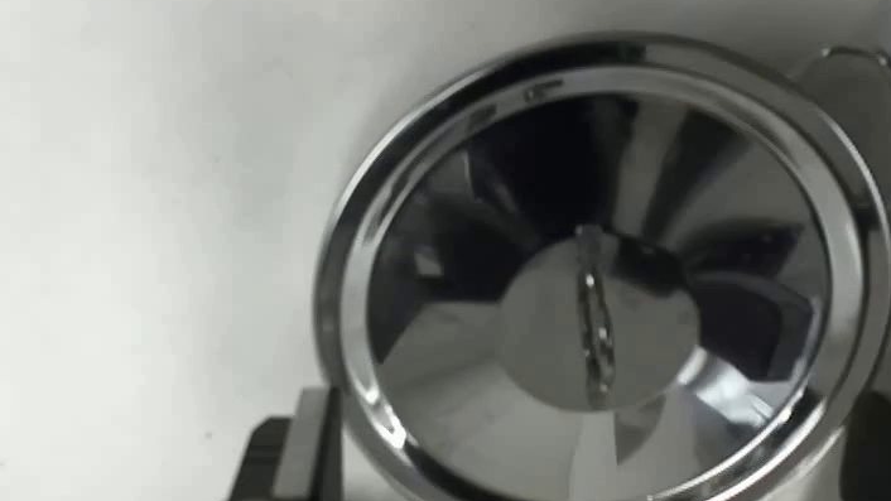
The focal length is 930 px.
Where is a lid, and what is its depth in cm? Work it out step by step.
Pixel: (601, 299)
Edge pixels: (332, 382), (880, 199)
Apparent size = sqrt((880 - 332)^2 + (382 - 199)^2) = 578 px
Actual size ≈ 10.3 cm
Distance from the camera = focal length * actual size / apparent size = 930 * 10.3 / 578 = 16.6 cm
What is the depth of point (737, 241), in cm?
16.3
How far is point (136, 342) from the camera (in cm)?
21.6
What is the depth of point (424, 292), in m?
0.172
